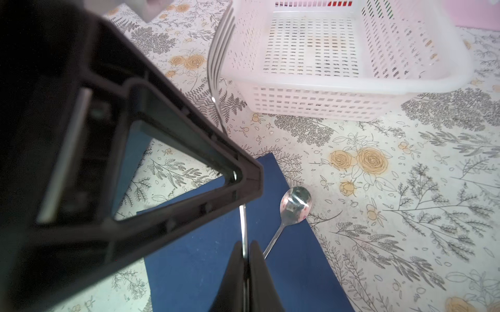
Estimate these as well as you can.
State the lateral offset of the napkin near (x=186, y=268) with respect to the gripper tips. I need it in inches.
Should be 2.7 inches left.

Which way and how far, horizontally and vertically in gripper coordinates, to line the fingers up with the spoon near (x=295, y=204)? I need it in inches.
It's 2.4 inches right and 2.5 inches down.

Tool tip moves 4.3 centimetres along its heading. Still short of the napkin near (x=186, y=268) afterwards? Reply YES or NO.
YES

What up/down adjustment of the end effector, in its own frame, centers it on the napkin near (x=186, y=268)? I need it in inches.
Move the gripper 4.7 inches down.

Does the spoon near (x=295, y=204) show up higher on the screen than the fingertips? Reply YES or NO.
YES.

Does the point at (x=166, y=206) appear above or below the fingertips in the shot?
In the shot, the point at (x=166, y=206) is above the fingertips.

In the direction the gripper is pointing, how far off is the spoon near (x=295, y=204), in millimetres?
104 millimetres forward.

